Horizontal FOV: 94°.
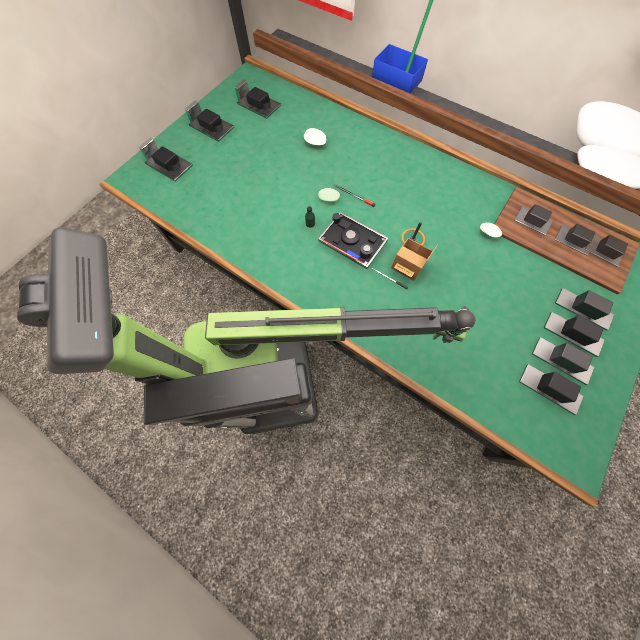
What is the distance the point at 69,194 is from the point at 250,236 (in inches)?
82.84

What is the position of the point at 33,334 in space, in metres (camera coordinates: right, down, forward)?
(-2.228, 0.113, 2.294)

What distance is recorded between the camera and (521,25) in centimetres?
194.6

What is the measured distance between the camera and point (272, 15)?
283.9 cm

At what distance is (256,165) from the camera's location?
6.032 ft

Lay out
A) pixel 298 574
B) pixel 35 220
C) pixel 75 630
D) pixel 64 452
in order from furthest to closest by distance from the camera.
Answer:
pixel 35 220, pixel 64 452, pixel 298 574, pixel 75 630

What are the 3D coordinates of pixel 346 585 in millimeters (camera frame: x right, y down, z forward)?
(156, 1567, 1741)

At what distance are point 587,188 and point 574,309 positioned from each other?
76.4cm

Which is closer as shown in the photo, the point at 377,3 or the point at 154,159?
the point at 154,159

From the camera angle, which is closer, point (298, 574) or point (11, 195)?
point (298, 574)

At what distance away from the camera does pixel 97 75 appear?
2.293 metres

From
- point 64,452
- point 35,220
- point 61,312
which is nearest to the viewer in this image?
point 61,312

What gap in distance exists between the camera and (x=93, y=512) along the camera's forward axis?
170.1cm

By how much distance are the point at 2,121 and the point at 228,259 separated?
198.4 centimetres

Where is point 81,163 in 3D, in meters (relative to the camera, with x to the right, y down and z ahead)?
(-2.037, -1.337, 2.520)

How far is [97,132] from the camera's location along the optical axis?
98.25 inches

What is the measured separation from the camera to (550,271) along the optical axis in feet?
5.139

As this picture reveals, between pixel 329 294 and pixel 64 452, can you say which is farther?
pixel 64 452

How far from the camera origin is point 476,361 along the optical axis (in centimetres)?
140.5

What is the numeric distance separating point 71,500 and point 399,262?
2248 mm

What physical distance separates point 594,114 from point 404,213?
4.126ft

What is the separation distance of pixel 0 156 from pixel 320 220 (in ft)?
7.775

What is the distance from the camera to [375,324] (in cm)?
99.4
